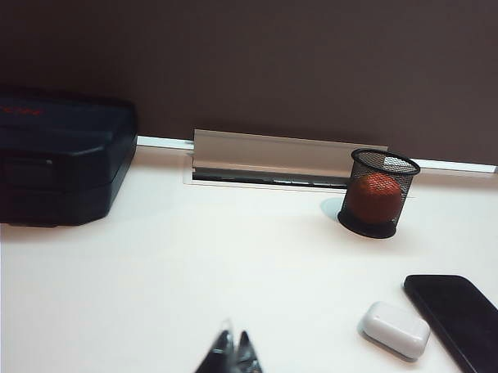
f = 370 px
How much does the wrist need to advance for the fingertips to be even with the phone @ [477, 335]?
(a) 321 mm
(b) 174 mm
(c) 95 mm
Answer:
b
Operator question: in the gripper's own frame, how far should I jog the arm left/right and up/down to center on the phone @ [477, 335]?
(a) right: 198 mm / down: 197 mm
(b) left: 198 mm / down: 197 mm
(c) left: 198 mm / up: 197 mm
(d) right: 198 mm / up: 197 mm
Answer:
a
